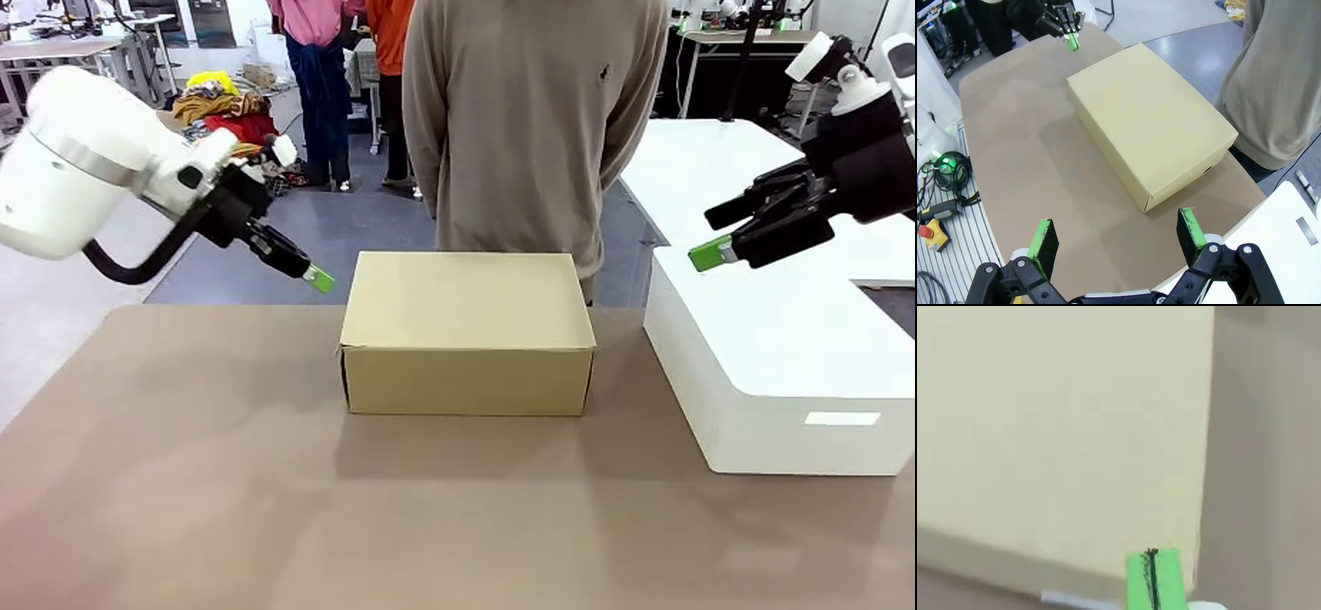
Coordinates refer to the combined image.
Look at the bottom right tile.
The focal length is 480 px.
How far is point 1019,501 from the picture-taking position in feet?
0.692

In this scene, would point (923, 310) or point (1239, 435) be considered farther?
point (1239, 435)

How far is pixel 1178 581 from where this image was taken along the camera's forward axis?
0.433 feet

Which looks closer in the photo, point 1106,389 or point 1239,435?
point 1106,389

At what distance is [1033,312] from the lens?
0.258 m

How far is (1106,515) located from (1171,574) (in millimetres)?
90

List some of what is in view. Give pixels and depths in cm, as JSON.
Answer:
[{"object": "box", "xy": [1013, 362], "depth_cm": 24.0}]

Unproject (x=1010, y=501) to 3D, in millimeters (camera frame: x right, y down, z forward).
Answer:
(-49, 20, 210)

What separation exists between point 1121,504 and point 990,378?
9.1 centimetres

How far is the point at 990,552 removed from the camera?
210 millimetres

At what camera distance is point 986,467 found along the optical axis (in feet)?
0.698

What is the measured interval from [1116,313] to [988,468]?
0.124 m

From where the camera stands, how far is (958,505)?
20.2 cm

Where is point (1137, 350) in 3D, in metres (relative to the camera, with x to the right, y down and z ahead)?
(0.011, -0.061, 0.267)

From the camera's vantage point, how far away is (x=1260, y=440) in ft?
1.348

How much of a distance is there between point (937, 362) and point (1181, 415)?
13.1 cm

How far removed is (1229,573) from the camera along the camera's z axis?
1.145 ft

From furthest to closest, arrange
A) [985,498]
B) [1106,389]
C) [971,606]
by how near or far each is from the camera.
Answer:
[971,606]
[1106,389]
[985,498]
